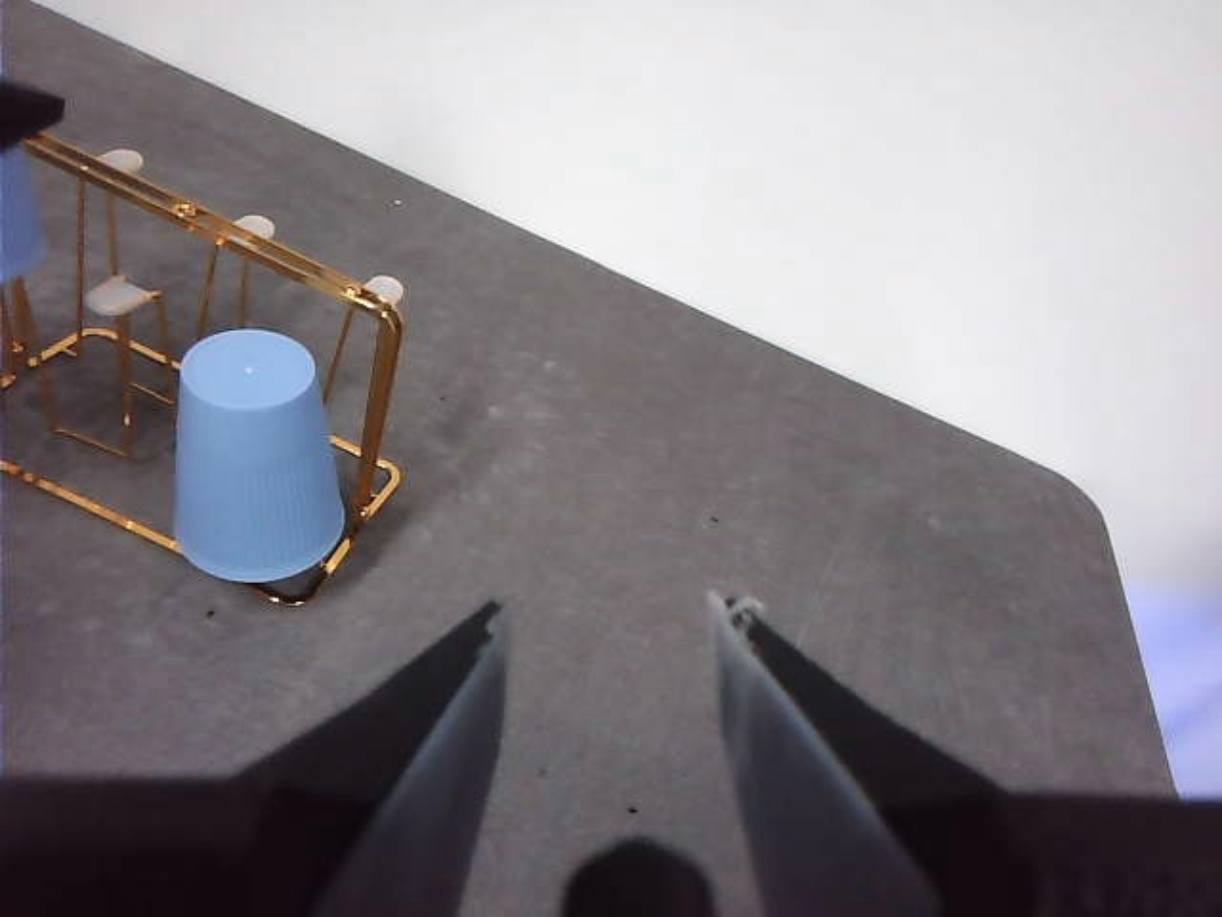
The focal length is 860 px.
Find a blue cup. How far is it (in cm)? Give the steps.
Location: (256, 486)
Edges: (259, 331), (259, 581)
Span in pixels = 581 - 331 = 250 px
Actual span ~ 12.6 cm
Depth = focal length * actual span / span in pixels = 860 * 12.6 / 250 = 43.3 cm
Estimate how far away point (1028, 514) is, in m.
0.810
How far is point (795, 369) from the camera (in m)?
0.846
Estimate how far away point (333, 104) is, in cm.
82.6
